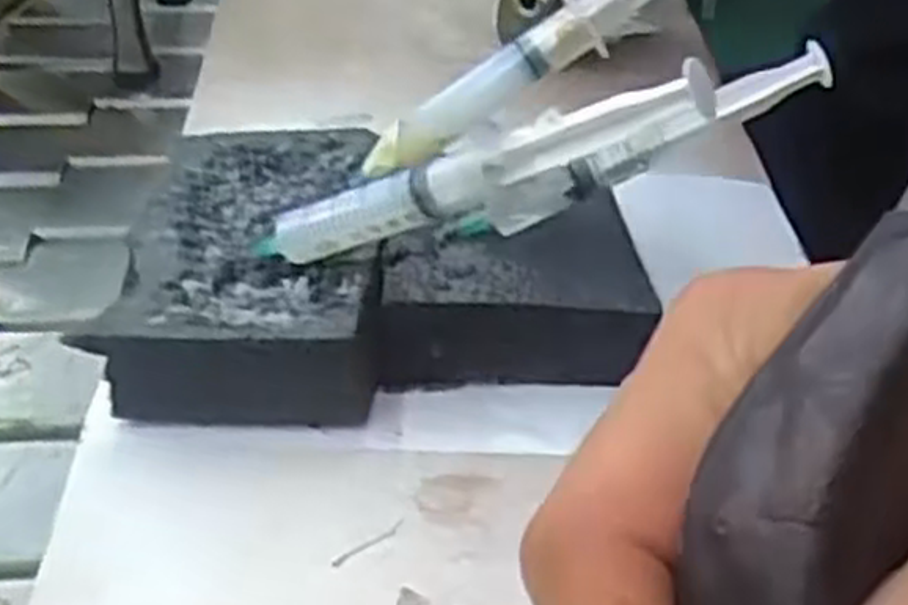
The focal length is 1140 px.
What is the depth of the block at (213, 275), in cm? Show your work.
Edge pixels: (65, 341), (377, 343)
Physical size ~ 10.4 cm
Size in the image = sqrt((377 - 65)**2 + (343 - 341)**2) = 312 px
Distance = focal length * physical size / size in the image = 1140 * 10.4 / 312 = 38.0 cm
